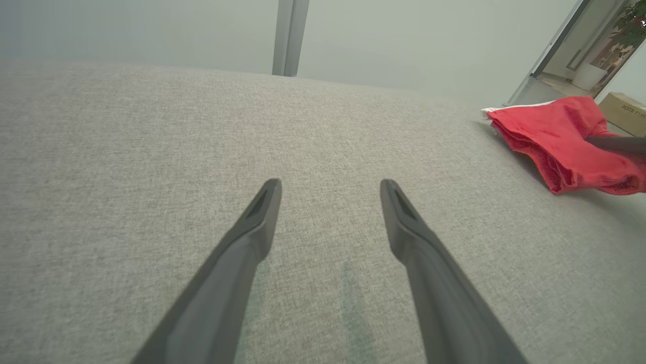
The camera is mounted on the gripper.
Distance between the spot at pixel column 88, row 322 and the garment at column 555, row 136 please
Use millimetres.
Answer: Roughly 411 mm.
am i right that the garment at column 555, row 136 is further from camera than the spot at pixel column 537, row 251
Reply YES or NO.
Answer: YES.
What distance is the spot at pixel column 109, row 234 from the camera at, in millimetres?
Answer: Around 110 mm.
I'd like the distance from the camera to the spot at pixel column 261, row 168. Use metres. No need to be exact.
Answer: The spot at pixel column 261, row 168 sits about 0.16 m away.
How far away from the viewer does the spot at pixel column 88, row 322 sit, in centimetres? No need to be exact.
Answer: About 9 cm from the camera.
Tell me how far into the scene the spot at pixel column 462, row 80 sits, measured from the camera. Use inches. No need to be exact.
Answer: Around 34 in.
